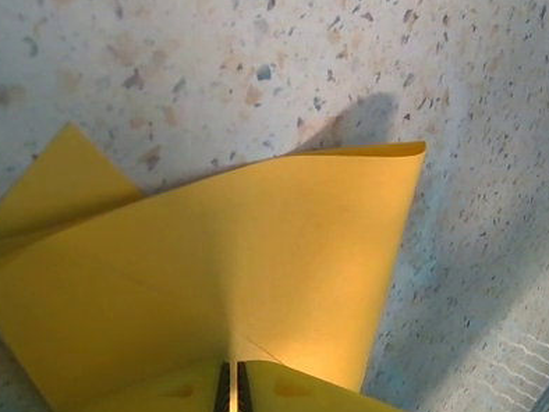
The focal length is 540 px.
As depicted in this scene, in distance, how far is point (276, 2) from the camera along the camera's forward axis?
7.3cm

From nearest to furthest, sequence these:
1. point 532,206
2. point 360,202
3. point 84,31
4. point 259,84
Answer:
1. point 84,31
2. point 259,84
3. point 360,202
4. point 532,206

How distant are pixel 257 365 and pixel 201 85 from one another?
0.147ft

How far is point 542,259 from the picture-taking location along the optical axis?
0.875 feet

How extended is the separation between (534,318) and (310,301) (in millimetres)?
246

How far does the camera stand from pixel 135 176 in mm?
65

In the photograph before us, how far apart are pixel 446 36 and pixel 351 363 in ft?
0.243

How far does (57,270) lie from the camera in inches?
2.37

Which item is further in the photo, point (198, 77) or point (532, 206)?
point (532, 206)

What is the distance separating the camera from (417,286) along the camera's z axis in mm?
153

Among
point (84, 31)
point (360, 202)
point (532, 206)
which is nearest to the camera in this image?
point (84, 31)

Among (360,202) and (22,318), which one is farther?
(360,202)

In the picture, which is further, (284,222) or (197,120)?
(284,222)

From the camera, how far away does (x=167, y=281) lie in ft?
0.244

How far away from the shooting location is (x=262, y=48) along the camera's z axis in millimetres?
74

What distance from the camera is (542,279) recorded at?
283 millimetres

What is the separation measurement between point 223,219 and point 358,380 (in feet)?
0.240

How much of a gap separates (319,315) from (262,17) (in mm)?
60

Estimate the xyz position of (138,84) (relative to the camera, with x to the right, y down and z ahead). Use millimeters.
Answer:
(-16, -14, 61)

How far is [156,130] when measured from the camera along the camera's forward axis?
65mm

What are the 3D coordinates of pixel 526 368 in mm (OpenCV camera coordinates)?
(152, 99, 347)

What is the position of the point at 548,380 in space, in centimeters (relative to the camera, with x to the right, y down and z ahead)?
(21.4, 13.7, 45.0)

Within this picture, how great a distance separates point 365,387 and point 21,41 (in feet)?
0.430
